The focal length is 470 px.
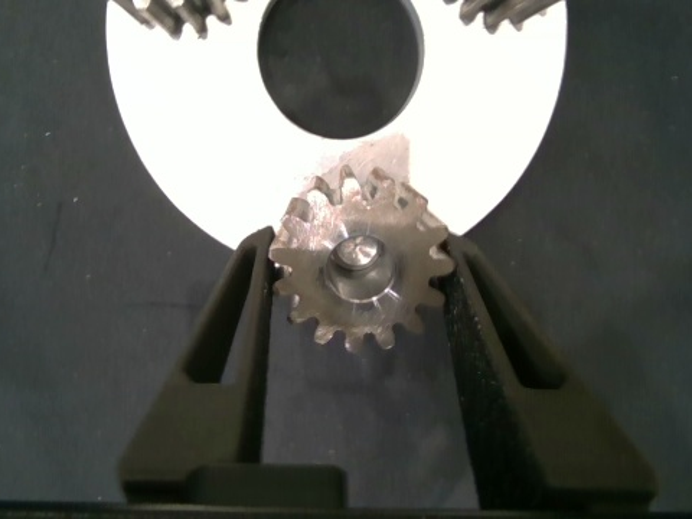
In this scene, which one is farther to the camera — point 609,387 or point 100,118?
point 609,387

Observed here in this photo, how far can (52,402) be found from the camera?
0.539 feet

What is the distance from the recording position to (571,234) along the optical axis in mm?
175

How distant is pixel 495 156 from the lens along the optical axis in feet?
0.53

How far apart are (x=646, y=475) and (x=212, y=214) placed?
0.429ft

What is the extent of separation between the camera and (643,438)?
198 mm

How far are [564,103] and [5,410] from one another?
8.95 inches

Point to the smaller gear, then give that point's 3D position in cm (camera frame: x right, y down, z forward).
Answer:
(358, 274), at (0.3, 0.4, 11.2)

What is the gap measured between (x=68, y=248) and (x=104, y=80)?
0.06 metres

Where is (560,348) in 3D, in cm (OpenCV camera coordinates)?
(8.2, 3.4, 18.5)

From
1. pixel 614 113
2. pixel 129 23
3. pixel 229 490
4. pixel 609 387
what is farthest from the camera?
pixel 609 387

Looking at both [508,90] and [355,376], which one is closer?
[508,90]

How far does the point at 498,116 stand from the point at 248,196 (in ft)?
0.28

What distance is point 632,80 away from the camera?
0.544ft

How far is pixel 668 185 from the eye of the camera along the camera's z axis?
0.578 feet

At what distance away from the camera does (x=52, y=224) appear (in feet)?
0.50

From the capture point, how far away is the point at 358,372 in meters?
0.18

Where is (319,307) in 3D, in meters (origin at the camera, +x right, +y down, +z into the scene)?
(-0.007, 0.011, 0.111)
